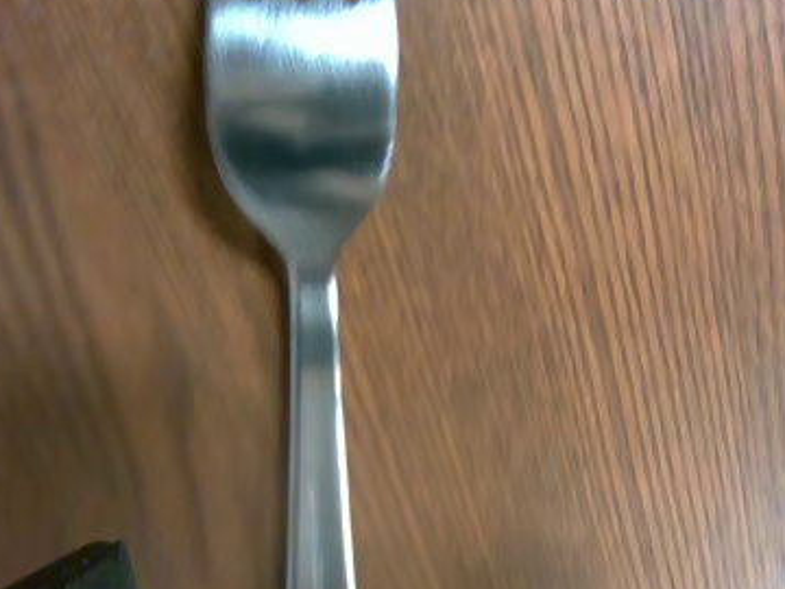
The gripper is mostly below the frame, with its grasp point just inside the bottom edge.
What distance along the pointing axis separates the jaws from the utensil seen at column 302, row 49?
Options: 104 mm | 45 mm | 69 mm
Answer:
45 mm
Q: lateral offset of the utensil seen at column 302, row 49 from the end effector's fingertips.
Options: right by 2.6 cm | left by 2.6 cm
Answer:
left by 2.6 cm
